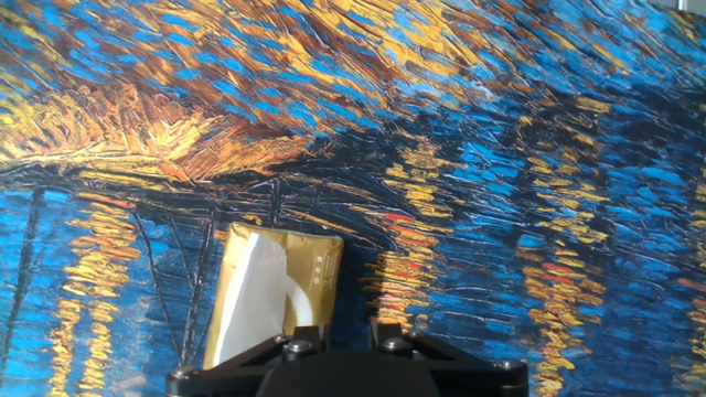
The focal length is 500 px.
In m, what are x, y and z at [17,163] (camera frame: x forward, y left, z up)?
(0.396, 0.268, 0.024)

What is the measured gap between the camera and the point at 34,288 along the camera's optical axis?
388 millimetres

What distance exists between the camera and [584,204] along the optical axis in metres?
0.418

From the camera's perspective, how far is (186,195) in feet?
1.314

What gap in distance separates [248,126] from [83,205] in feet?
0.471

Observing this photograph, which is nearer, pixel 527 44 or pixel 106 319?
pixel 106 319

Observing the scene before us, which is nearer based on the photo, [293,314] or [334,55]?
[293,314]

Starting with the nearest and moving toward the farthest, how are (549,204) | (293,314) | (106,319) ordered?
1. (293,314)
2. (106,319)
3. (549,204)

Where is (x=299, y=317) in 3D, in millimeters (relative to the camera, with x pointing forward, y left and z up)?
(342, 39, -84)

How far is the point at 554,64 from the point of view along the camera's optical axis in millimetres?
428

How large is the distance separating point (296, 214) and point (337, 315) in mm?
88

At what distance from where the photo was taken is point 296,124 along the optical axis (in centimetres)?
41.2

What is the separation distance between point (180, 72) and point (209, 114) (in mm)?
42

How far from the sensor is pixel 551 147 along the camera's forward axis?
1.382 ft

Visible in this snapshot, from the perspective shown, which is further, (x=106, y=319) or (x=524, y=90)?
(x=524, y=90)

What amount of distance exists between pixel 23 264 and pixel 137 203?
9.7cm

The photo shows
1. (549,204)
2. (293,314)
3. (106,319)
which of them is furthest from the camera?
(549,204)

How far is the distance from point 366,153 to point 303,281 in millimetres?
124

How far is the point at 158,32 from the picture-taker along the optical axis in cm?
41.2

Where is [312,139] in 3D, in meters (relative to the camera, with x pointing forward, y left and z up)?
(0.411, 0.036, 0.045)

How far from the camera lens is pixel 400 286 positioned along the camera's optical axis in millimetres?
403

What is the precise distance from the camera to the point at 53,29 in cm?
40.7

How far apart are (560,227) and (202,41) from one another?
0.335 metres
